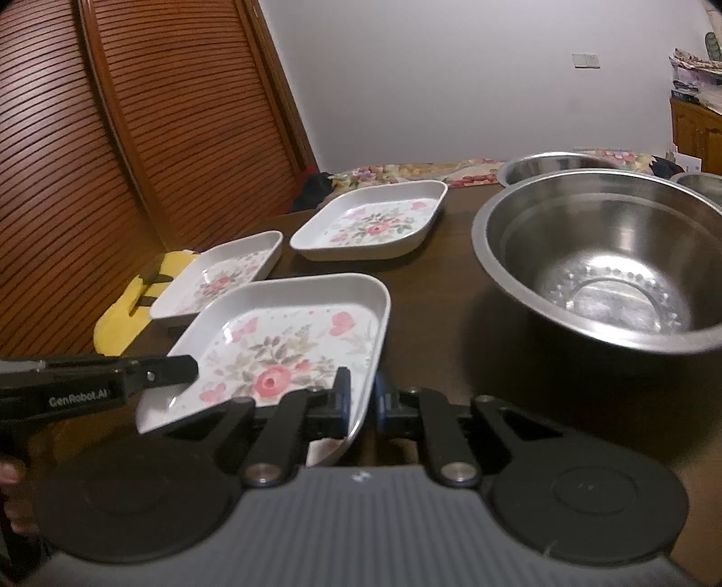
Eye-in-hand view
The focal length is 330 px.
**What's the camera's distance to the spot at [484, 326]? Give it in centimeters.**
Around 18.2 cm.

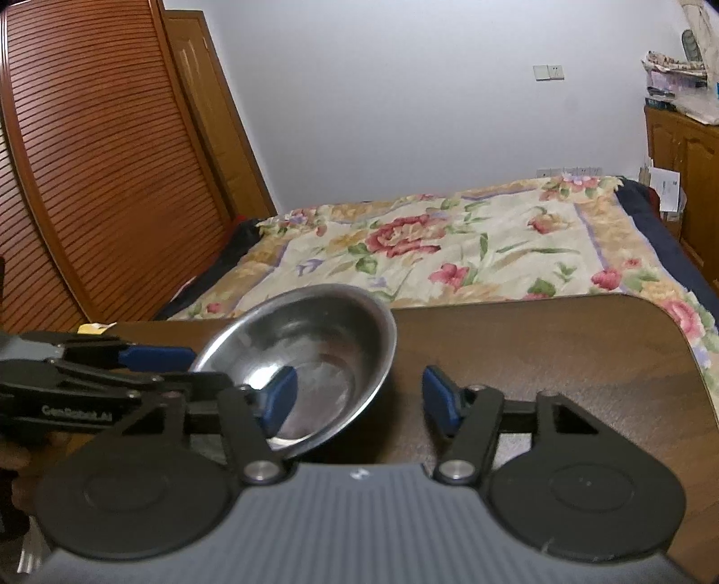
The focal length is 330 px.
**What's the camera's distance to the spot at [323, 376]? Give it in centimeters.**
Around 16.7 cm.

